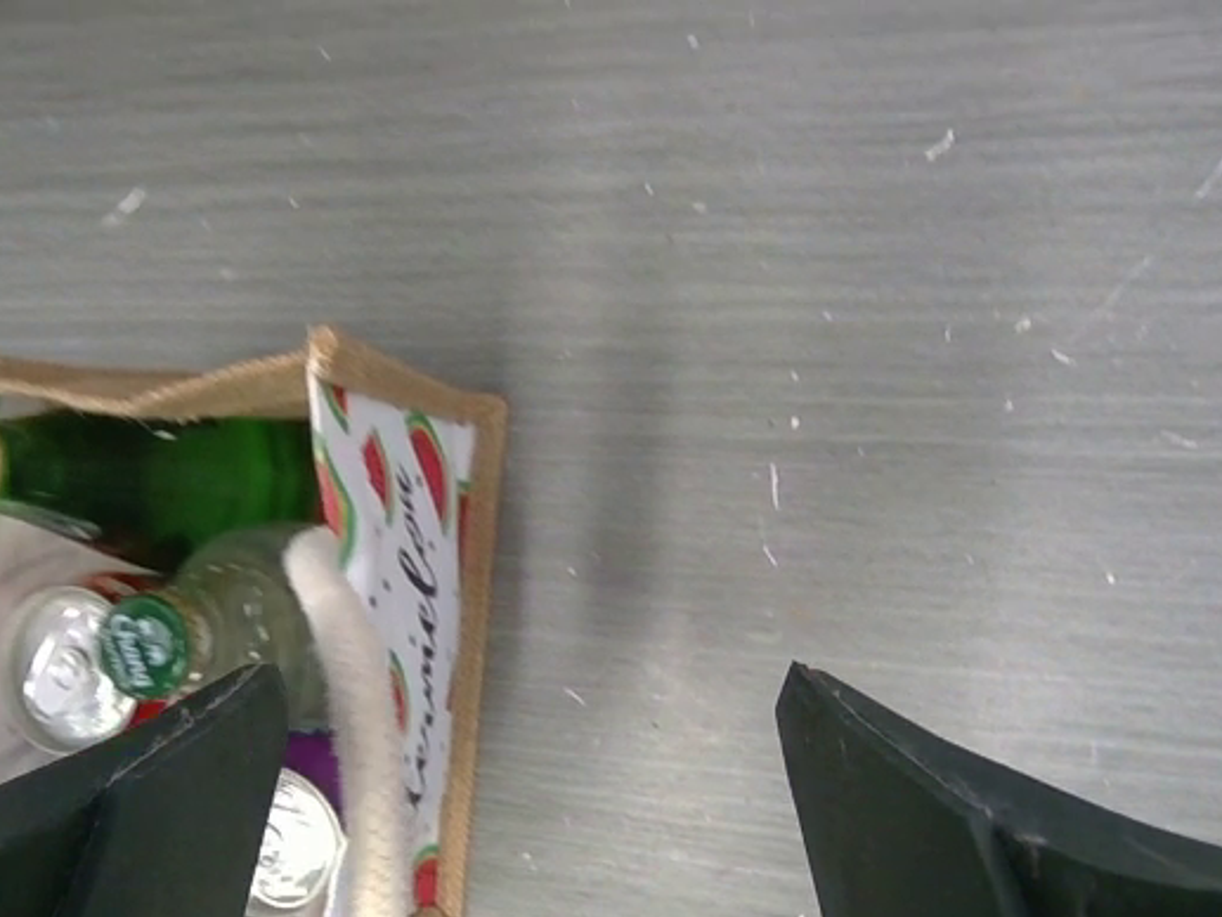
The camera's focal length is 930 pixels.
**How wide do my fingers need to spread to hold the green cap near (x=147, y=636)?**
Looks like 2.3 centimetres.

